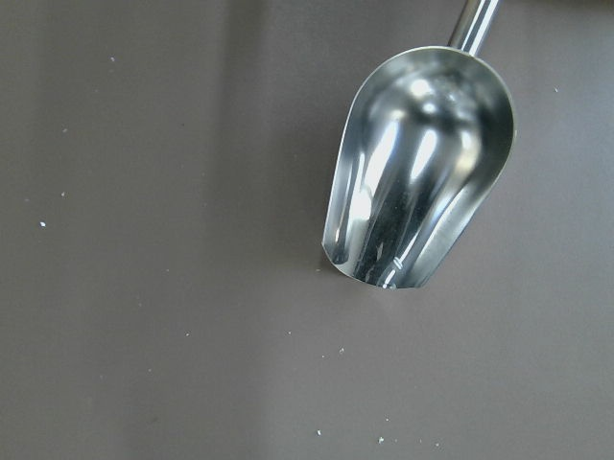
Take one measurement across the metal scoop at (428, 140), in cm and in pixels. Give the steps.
True size ~ 9.6 cm
Endpoints: (347, 116), (504, 163)
Size in pixels = sqrt((504 - 347)**2 + (163 - 116)**2) = 164 px
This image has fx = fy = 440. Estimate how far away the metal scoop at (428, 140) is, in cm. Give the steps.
Distance = focal length * true size / size in pixels = 440 * 9.6 / 164 = 25.8 cm
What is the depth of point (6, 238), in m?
0.29
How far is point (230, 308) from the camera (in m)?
0.29
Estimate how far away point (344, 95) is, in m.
0.30
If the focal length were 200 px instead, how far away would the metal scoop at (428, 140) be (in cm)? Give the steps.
Distance = focal length * true size / size in pixels = 200 * 9.6 / 164 = 11.7 cm
